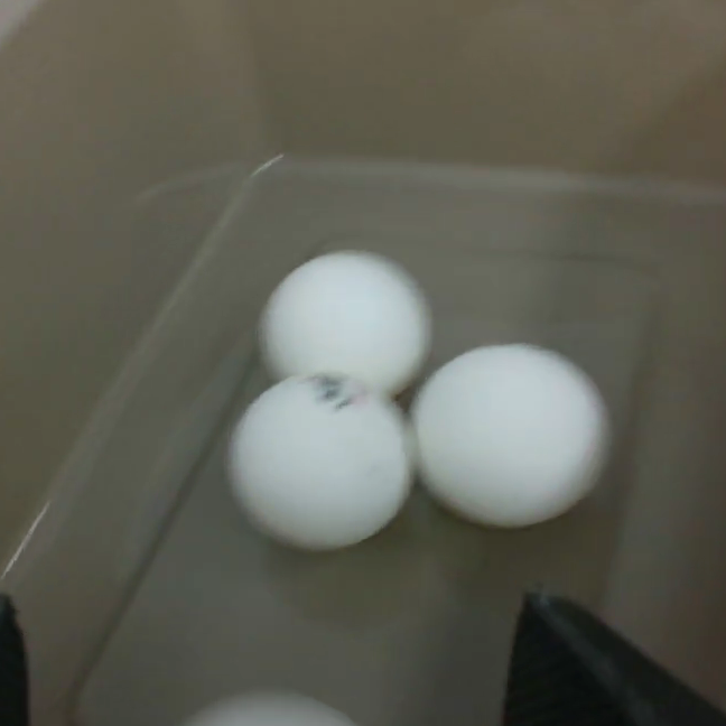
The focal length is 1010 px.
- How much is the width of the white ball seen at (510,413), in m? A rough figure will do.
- 0.04m.
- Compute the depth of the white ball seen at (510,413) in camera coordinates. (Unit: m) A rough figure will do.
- 0.22m.
